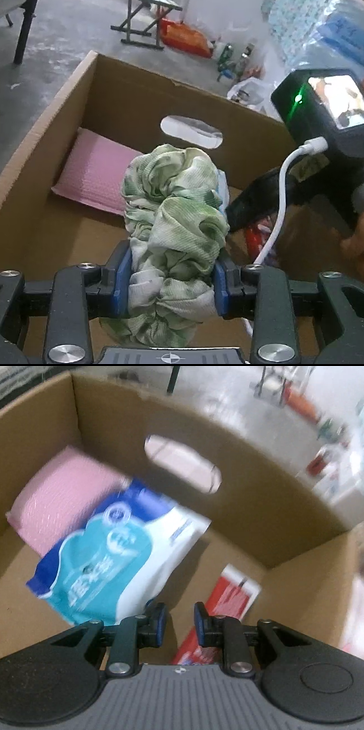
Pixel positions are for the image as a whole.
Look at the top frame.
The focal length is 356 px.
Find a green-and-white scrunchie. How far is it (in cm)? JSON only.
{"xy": [173, 229], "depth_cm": 12.0}
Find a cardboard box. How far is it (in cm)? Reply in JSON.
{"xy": [20, 178], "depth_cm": 19.8}
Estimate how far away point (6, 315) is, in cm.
7.2
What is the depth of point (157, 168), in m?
0.14
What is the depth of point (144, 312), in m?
0.12
